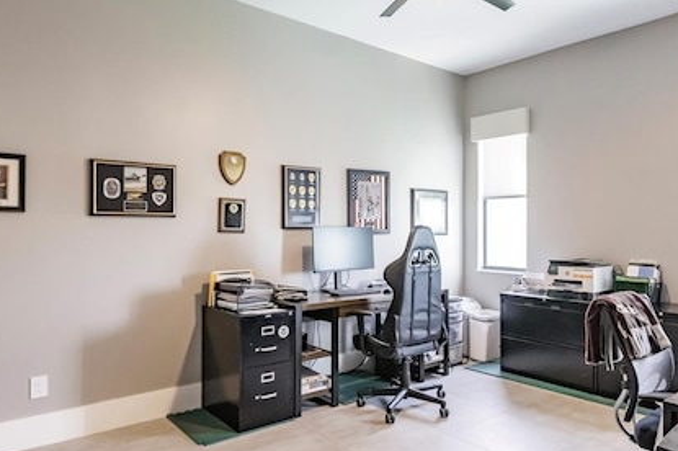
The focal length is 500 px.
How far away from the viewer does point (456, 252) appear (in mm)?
5485

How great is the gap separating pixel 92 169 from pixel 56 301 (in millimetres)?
853

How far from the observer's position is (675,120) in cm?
370

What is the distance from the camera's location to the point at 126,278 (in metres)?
3.57

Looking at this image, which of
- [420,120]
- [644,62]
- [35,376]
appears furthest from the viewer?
[420,120]

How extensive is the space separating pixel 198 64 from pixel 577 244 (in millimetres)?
3561

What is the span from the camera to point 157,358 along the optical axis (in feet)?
12.0

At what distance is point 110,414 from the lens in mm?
3484

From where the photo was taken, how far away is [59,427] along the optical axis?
3.32 meters

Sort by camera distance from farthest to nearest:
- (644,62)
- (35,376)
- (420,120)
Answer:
1. (420,120)
2. (644,62)
3. (35,376)

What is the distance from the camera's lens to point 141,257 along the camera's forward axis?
3.62 m

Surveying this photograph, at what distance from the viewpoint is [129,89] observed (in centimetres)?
359

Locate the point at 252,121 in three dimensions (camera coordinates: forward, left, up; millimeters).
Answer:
(4088, 660, 819)

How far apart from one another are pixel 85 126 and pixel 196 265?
1.16m

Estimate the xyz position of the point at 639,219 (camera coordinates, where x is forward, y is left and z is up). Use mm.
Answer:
(3940, -2563, 49)

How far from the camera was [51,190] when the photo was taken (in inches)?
131

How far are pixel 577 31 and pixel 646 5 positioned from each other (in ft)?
2.08

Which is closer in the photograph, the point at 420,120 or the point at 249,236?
the point at 249,236

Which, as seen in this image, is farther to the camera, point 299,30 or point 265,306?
point 299,30

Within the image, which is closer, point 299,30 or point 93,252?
point 93,252

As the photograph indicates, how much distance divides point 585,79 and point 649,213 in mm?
1373

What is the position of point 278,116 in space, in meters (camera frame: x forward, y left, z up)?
(4.22, 0.47, 0.89)

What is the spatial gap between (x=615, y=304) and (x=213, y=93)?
3.12 meters
